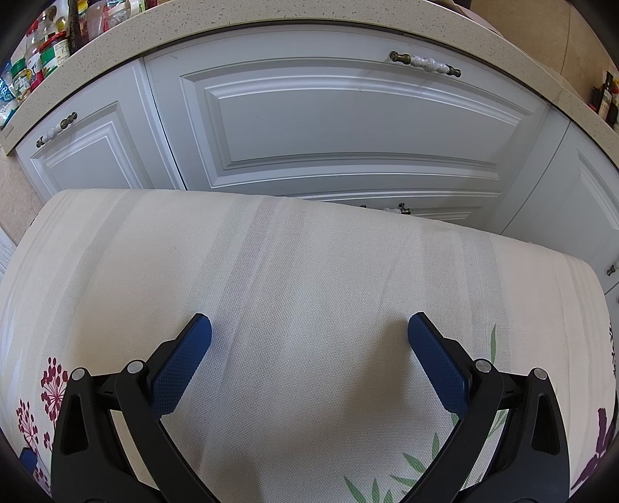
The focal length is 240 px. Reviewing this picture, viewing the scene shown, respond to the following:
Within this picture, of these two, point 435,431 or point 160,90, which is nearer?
point 435,431

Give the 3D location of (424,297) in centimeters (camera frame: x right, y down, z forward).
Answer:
(6.2, 2.6, 12.0)

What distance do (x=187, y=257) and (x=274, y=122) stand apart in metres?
0.265

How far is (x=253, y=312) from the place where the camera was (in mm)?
115

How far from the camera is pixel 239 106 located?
284 millimetres

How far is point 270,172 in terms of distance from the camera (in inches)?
15.61

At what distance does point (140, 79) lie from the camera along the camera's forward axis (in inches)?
7.65

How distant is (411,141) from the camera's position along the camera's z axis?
14.35 inches

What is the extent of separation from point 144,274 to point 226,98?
0.267 metres

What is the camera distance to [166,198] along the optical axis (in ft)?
0.543

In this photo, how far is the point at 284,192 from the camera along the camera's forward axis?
432 mm

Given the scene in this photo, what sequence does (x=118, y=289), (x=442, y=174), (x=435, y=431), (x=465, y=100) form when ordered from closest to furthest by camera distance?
(x=435, y=431), (x=118, y=289), (x=465, y=100), (x=442, y=174)

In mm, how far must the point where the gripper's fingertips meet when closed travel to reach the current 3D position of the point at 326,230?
52

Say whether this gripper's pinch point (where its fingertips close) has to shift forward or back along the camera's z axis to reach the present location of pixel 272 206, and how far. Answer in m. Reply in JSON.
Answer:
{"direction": "forward", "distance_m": 0.028}

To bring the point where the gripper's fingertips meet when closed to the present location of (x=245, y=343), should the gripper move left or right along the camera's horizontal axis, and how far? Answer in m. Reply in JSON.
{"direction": "left", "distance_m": 0.033}

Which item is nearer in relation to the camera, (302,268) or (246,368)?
(246,368)

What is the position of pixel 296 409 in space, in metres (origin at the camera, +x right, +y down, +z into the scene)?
(-0.007, 0.070, 0.088)

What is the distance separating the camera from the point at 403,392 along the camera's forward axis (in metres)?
0.092

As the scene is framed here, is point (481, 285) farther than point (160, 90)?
No

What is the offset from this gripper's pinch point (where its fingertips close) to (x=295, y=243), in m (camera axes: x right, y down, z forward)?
(-0.010, -0.040, 0.011)

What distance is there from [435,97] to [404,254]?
32.8cm

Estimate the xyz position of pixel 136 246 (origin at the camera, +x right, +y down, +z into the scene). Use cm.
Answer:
(-12.5, -0.3, 13.8)

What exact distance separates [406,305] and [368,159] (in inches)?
13.33

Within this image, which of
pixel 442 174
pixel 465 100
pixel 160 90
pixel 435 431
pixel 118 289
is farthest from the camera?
pixel 442 174

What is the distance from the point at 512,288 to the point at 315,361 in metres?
0.141

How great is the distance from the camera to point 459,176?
441 mm

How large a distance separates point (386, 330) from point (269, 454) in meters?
0.082
